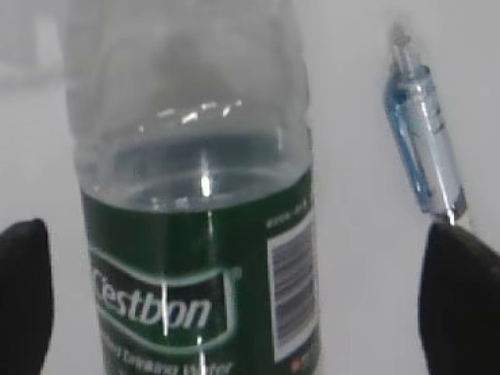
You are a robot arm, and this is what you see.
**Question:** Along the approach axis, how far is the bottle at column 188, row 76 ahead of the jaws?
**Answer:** Something like 7.9 cm.

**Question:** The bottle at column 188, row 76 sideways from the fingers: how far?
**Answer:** My estimate is 1.2 cm left.

